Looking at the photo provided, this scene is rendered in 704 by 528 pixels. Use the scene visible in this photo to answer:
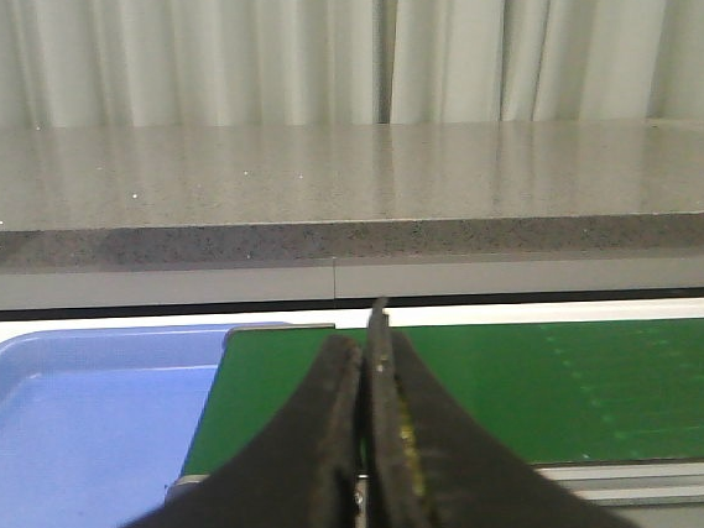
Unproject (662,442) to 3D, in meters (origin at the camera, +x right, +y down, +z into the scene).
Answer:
(0.162, 0.092, 0.321)

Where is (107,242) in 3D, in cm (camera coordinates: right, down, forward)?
(-23.5, -2.1, 59.1)

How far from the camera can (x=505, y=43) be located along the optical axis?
3.686 feet

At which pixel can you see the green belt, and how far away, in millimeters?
(561,385), 372 millimeters

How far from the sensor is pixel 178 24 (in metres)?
1.09

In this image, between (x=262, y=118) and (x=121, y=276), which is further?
(x=262, y=118)

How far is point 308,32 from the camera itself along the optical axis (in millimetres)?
1092

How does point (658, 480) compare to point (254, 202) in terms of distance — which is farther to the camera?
point (254, 202)

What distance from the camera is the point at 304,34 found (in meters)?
1.09

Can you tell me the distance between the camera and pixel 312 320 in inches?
23.78

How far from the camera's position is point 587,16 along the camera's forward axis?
3.688 ft

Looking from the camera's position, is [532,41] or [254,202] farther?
[532,41]

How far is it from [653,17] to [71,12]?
105.4cm

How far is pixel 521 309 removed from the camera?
62.4cm

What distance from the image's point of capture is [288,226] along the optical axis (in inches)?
23.36

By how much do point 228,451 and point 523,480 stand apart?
0.28m

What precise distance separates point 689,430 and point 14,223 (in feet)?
1.95

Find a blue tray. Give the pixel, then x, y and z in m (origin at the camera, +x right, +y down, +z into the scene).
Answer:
(79,433), at (-0.195, 0.121, 0.449)

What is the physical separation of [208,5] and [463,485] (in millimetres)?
1135
